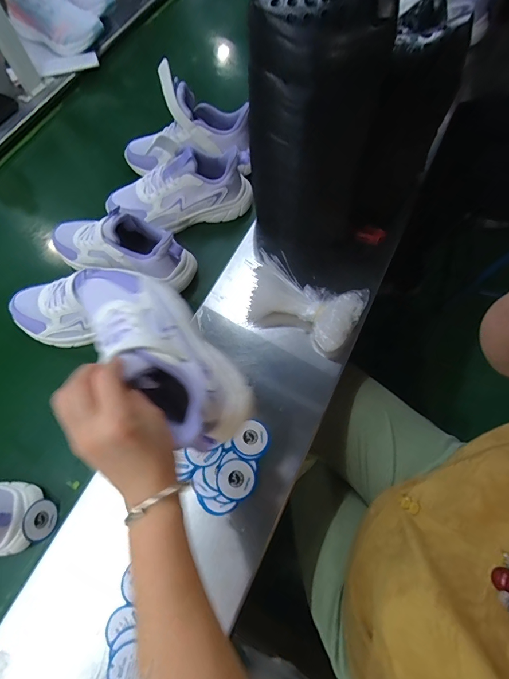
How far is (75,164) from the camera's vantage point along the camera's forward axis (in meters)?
0.808

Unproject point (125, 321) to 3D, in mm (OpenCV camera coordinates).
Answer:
(-132, -18, 361)

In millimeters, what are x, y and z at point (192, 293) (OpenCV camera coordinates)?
(-107, -80, 611)

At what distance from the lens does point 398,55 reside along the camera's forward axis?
0.434 m

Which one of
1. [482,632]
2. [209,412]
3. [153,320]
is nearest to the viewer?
[482,632]

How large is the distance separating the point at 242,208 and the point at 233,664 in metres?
0.594

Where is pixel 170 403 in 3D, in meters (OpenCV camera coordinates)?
(-0.095, 0.072, 0.399)

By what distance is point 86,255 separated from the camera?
1.849ft

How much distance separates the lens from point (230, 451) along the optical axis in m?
0.450

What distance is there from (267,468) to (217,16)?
1325 millimetres

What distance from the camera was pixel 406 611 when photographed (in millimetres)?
254

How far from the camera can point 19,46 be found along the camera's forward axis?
0.685m

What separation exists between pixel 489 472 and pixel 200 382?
26.6 centimetres

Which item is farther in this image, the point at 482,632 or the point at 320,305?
the point at 320,305

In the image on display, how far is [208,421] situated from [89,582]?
0.887 ft

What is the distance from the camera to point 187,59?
0.837 meters

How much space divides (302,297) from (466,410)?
892mm

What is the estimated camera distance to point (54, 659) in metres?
0.389

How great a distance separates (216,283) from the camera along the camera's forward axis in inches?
22.31

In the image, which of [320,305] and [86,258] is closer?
[320,305]

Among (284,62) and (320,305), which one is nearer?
(284,62)

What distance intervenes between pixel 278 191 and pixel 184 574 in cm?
48.9

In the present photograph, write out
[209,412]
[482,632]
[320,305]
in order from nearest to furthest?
[482,632] → [209,412] → [320,305]
